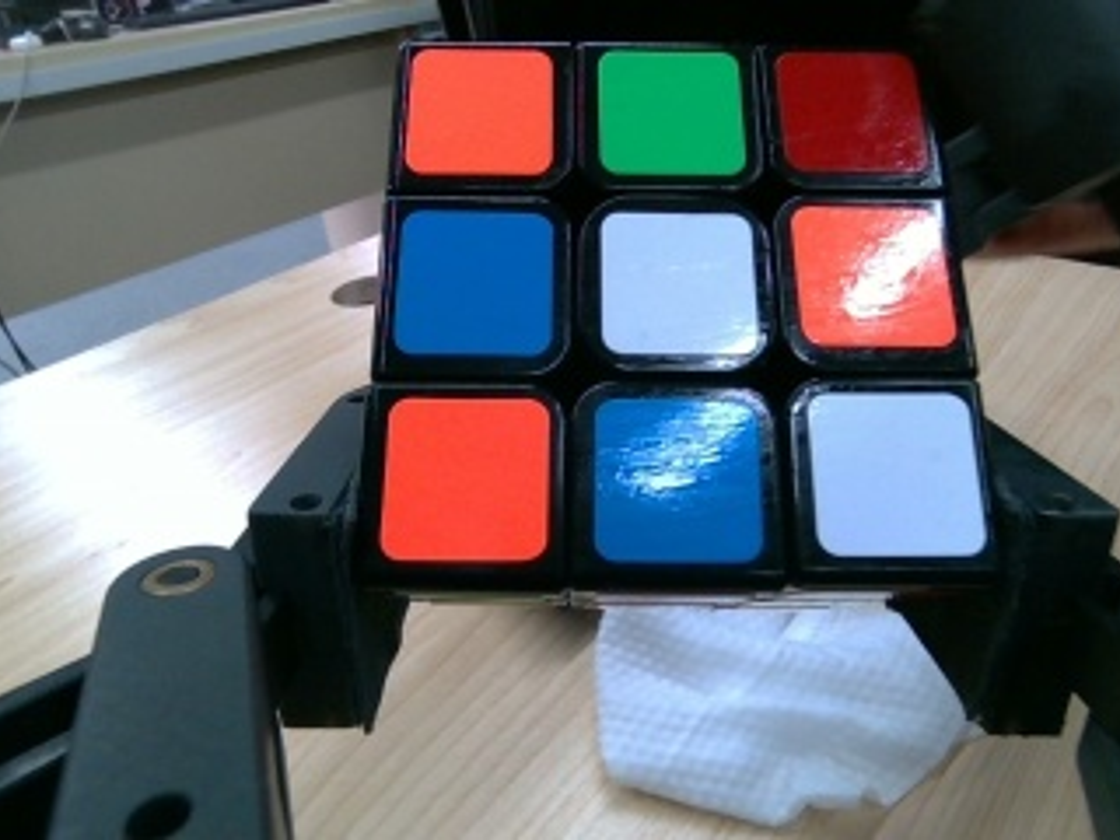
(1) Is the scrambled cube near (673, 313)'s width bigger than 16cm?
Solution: no
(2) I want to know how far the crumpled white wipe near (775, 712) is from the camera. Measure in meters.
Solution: about 0.207m
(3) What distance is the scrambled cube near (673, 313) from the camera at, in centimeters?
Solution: about 8.2cm
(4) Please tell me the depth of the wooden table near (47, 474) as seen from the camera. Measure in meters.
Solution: about 0.344m
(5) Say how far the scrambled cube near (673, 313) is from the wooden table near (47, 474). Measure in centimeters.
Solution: about 36.2cm
